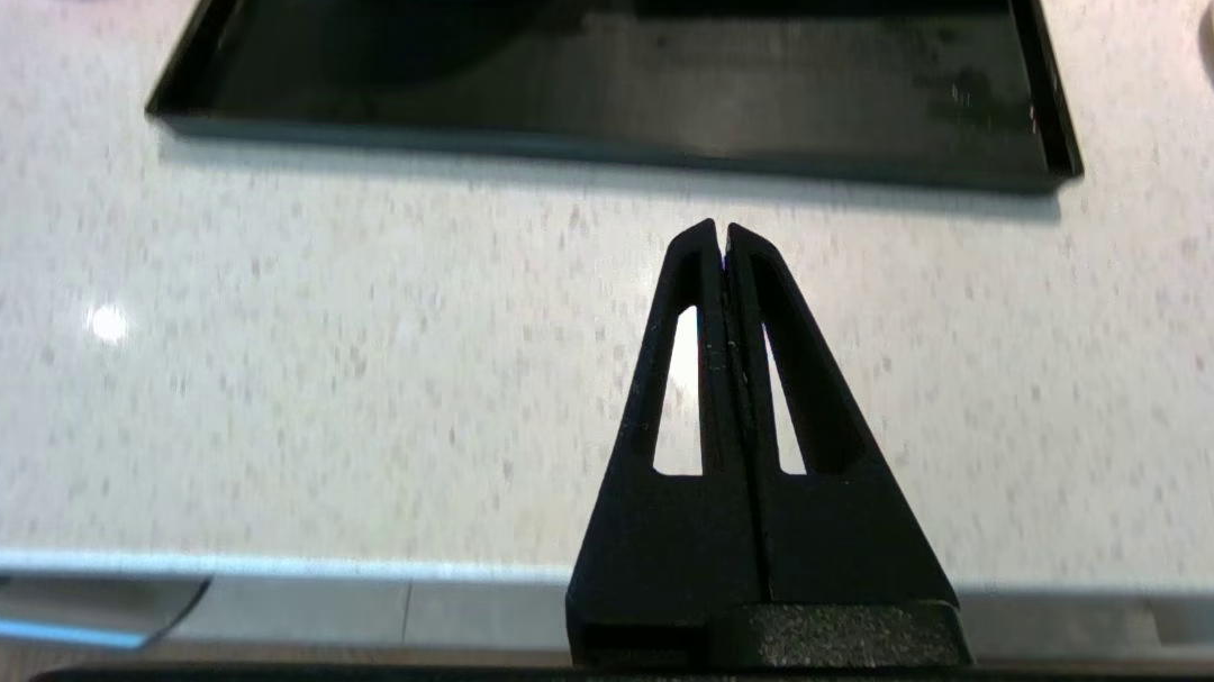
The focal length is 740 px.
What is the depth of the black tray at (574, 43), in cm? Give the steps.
True size: about 35.4 cm
Edge pixels: (193, 18), (1056, 76)
Size in pixels = sqrt((1056 - 193)^2 + (76 - 18)^2) = 865 px
Distance from the camera = focal length * true size / size in pixels = 740 * 35.4 / 865 = 30.3 cm
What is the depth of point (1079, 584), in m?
0.228
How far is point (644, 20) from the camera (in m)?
0.321
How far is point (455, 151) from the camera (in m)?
0.290
